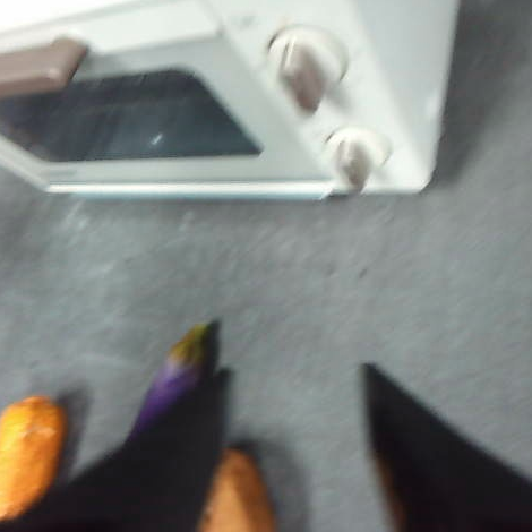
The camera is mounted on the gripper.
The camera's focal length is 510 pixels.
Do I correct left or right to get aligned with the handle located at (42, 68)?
left
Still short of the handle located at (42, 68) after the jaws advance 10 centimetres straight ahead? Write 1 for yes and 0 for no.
1
